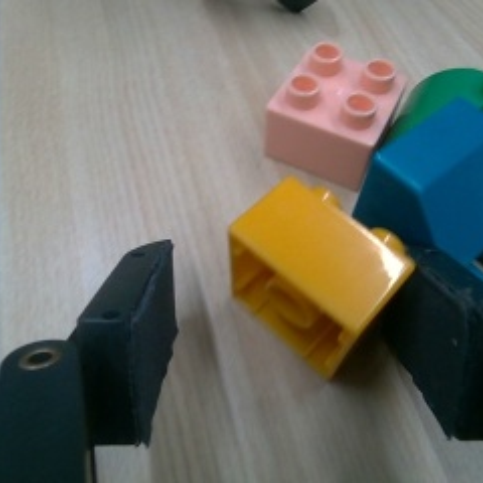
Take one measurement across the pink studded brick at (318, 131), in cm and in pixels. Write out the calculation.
Actual size ≈ 3.5 cm
Opposite edges: (301, 169), (351, 61)
Size in the image = sqrt((351 - 301)^2 + (169 - 61)^2) = 119 px
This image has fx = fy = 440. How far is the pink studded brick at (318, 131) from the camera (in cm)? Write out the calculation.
Distance = focal length * actual size / size in the image = 440 * 3.5 / 119 = 12.9 cm
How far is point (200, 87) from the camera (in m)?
0.153
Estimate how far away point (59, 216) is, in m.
0.125
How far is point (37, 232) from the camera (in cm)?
12.2
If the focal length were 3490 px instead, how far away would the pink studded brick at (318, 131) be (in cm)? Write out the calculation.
Distance = focal length * actual size / size in the image = 3490 * 3.5 / 119 = 102.6 cm
